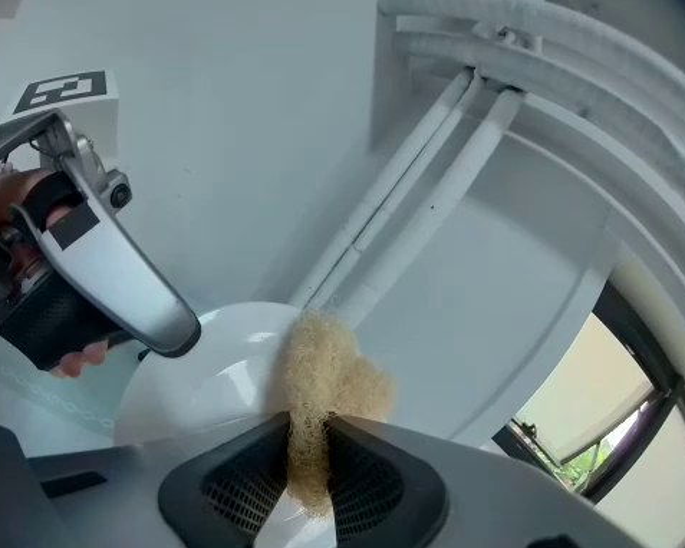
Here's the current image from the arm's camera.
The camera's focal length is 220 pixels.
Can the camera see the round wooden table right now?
No.
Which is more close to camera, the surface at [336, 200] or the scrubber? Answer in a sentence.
Pretty sure it's the scrubber.
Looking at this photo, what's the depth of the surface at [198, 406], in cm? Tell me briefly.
Around 7.4cm.
